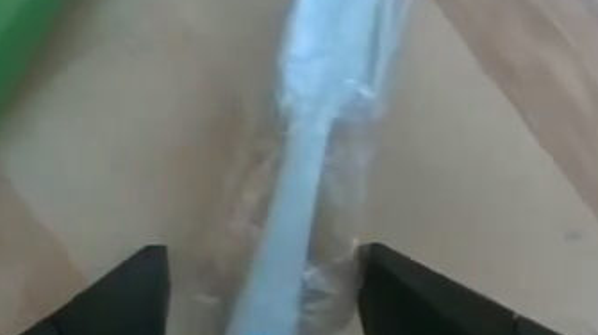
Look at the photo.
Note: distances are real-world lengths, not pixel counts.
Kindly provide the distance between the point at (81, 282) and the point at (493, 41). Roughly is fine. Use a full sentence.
The point at (81, 282) and the point at (493, 41) are 94 mm apart.
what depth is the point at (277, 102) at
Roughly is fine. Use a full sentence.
The camera depth at the point at (277, 102) is 113 mm.
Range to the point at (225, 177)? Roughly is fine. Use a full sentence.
The range from the camera to the point at (225, 177) is 111 mm.
